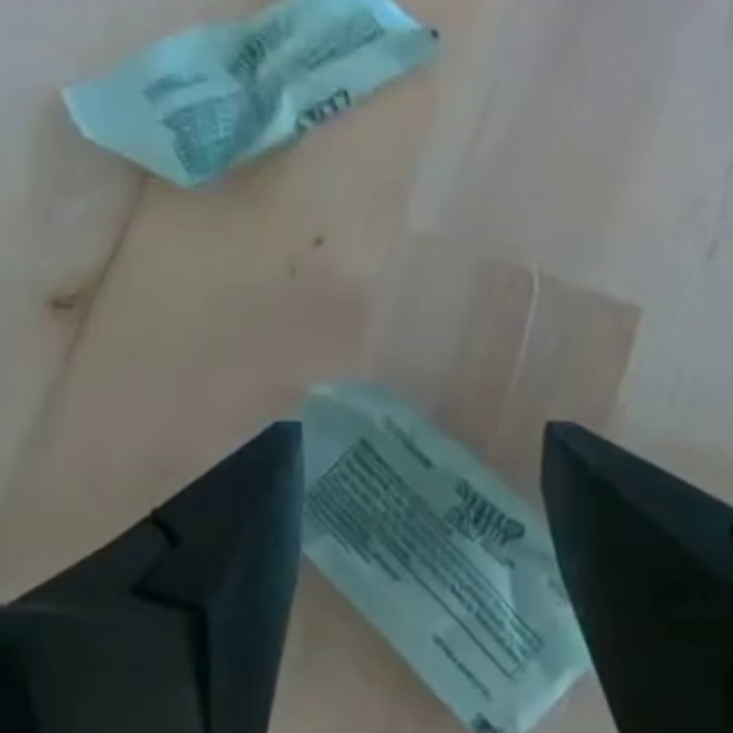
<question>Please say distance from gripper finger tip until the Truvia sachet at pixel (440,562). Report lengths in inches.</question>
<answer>0.7 in</answer>
